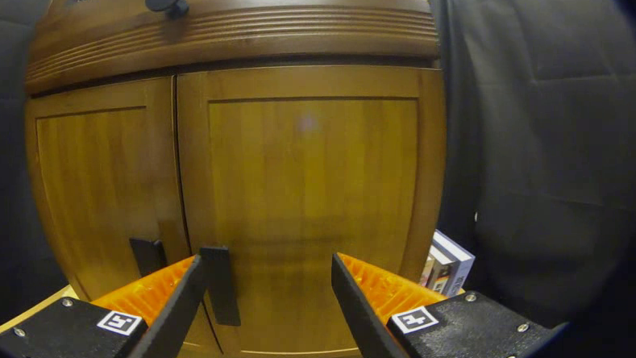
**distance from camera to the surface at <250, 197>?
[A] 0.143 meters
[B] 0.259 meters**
B

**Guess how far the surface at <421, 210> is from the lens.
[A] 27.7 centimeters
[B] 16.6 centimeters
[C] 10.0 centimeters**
A

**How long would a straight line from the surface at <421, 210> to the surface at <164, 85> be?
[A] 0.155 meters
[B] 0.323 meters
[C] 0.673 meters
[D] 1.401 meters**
B

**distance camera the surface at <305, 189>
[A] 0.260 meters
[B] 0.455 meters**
A

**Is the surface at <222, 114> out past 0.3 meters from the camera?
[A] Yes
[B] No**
B

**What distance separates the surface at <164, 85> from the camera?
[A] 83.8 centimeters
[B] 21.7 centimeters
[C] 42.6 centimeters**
B

